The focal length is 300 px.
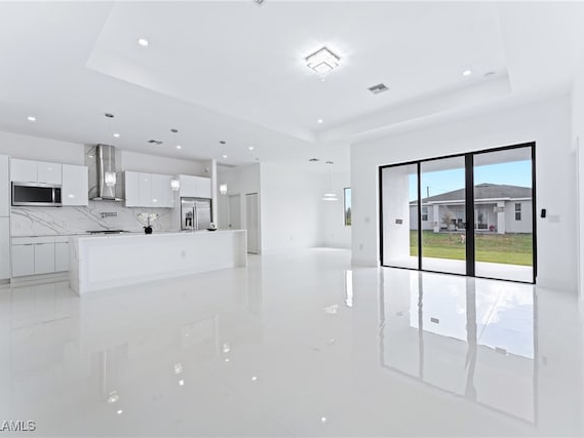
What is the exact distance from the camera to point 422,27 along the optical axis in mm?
3229

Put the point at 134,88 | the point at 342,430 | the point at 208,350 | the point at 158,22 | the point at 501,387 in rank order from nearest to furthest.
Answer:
the point at 342,430 → the point at 501,387 → the point at 208,350 → the point at 158,22 → the point at 134,88

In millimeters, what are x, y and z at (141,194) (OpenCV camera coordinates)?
(-3751, -610, 7486)

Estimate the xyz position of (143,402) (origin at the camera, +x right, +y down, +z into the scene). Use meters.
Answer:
(-0.92, 1.14, 1.86)

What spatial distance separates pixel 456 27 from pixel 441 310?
3216 mm

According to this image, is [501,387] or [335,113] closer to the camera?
[501,387]

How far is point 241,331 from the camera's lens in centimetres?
300

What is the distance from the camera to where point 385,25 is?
10.5ft

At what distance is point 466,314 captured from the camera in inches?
138

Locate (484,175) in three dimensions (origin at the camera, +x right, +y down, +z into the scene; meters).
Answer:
(3.51, -0.78, 5.48)

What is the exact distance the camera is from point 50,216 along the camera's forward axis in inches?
253

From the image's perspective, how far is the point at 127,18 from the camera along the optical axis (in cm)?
306

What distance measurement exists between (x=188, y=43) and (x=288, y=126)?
3152 mm

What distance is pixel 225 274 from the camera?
6064 millimetres

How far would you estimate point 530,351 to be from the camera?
8.29 feet

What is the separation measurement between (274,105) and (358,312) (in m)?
3.80

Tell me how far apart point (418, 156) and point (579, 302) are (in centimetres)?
350

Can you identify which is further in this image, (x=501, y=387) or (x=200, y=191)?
(x=200, y=191)

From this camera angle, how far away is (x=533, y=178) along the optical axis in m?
4.92

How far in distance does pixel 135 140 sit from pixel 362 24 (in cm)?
543

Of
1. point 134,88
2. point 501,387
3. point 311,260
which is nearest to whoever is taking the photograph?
point 501,387

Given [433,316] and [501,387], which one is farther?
[433,316]

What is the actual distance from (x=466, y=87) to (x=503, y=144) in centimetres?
120
